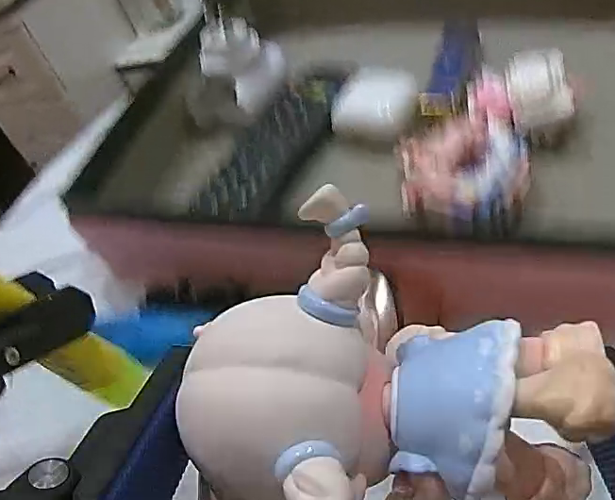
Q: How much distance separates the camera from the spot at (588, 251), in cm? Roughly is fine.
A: About 17 centimetres.
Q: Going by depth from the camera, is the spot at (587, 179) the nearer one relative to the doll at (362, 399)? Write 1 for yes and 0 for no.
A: 0
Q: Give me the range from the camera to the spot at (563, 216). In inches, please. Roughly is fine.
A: Roughly 9 inches from the viewpoint.
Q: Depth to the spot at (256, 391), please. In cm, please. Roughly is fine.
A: The camera is 9 centimetres from the spot at (256, 391).
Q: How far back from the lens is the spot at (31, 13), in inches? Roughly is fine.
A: Maybe 37 inches.
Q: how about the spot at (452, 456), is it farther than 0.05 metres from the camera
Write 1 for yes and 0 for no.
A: 1
